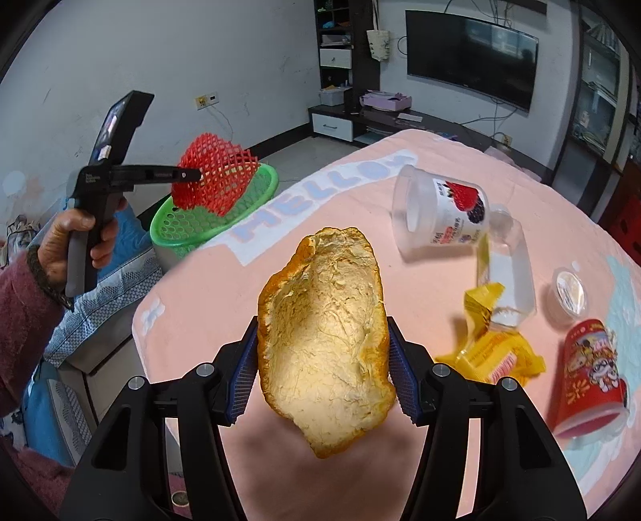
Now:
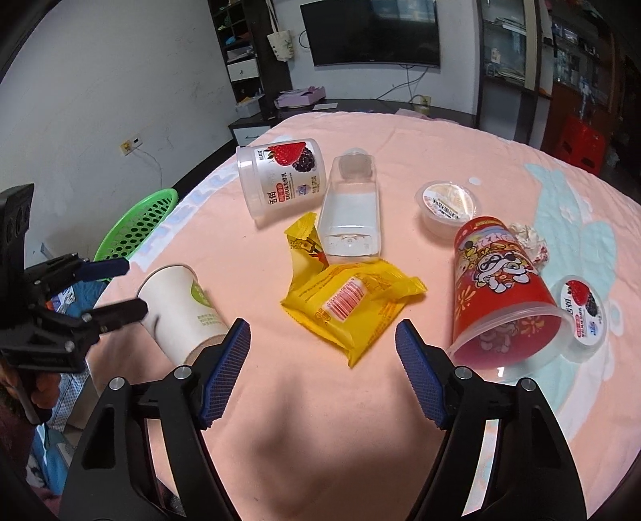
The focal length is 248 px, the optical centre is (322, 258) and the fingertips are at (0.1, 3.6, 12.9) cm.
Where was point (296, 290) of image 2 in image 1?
[465, 355]
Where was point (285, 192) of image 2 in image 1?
[450, 237]
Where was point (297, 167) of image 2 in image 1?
[470, 216]
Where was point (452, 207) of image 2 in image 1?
[571, 298]
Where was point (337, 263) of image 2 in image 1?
[492, 330]
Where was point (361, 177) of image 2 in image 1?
[499, 235]
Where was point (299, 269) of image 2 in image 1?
[470, 333]
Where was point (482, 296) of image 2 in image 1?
[593, 392]
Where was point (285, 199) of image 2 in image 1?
[445, 242]
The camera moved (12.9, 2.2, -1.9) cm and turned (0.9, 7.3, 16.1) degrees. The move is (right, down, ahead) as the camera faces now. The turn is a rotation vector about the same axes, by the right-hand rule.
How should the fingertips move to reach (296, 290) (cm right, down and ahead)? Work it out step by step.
Match in image 1: (465, 355)
Lens distortion: too large to triangulate
Estimated depth ≈ 19.4 cm
Right of the camera = (x - centre x) * depth / focal length = (296 - 322) * 19.4 / 248 = -2.0 cm
Down from the camera = (y - centre y) * depth / focal length = (290 - 258) * 19.4 / 248 = 2.5 cm
From the fingertips = (right, down, depth) - fingertips = (-2.0, 2.5, 19.4) - (0.1, 3.6, 12.9) = (-2.1, -1.1, 6.5) cm
Would closing now pinch that exact spot? no
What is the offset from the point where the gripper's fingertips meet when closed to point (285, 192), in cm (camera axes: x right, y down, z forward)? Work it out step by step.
Match in image 1: (450, 237)
Lens distortion: too large to triangulate
Estimated depth ≈ 25.8 cm
Right of the camera ≈ -4.0 cm
Down from the camera ≈ -7.1 cm
From the fingertips = (right, down, depth) - fingertips = (-4.0, -7.1, 25.8) - (0.1, 3.6, 12.9) = (-4.1, -10.7, 12.9) cm
Would closing now pinch that exact spot? no
